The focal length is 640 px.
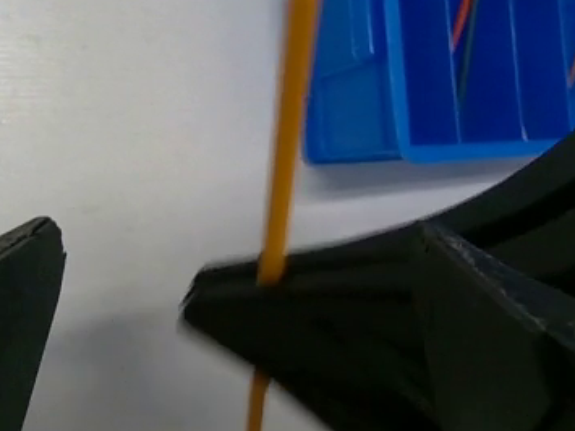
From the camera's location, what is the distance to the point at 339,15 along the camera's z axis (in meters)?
0.379

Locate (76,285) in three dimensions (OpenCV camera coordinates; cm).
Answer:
(-10.4, 3.5, 31.4)

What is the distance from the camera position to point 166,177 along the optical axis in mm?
347

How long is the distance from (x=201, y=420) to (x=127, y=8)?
0.759 ft

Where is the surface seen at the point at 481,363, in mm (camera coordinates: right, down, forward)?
(31, 24, 105)

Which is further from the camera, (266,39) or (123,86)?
(266,39)

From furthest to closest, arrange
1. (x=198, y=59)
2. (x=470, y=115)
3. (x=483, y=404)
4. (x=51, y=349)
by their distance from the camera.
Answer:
(x=470, y=115) → (x=198, y=59) → (x=51, y=349) → (x=483, y=404)

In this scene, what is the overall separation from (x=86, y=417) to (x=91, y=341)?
0.037m

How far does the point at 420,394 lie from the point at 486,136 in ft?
1.207

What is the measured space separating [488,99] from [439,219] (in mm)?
347

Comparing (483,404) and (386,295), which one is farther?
(386,295)

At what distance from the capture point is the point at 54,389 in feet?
1.009

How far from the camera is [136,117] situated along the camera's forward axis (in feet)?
1.099

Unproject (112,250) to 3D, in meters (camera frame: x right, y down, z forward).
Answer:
(-0.090, 0.018, 0.327)

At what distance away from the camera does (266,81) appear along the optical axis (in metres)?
0.395

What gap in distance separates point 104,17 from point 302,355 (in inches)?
8.91

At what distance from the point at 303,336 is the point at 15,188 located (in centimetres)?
18.4

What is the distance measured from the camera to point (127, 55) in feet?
1.085

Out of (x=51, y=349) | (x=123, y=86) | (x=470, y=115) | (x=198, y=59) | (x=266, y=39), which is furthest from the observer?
(x=470, y=115)

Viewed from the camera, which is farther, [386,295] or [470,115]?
[470,115]

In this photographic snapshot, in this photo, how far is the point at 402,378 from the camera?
0.173 metres

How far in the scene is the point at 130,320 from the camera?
1.096 ft

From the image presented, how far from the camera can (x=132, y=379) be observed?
1.100 feet
